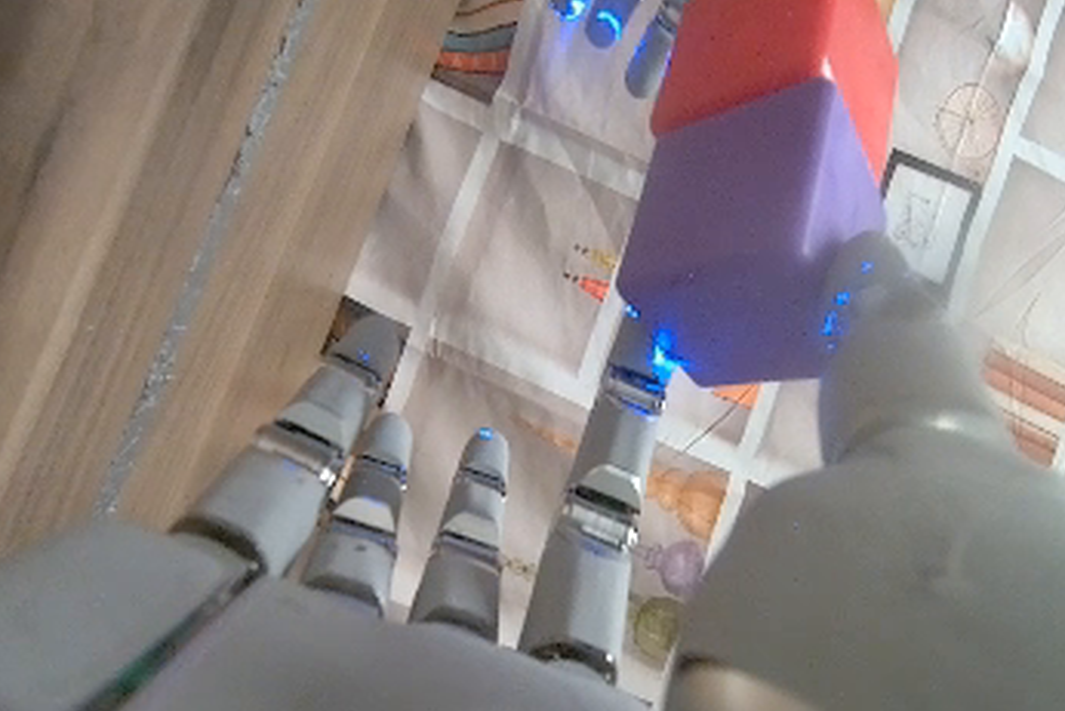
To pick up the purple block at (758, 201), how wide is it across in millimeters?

~53 mm

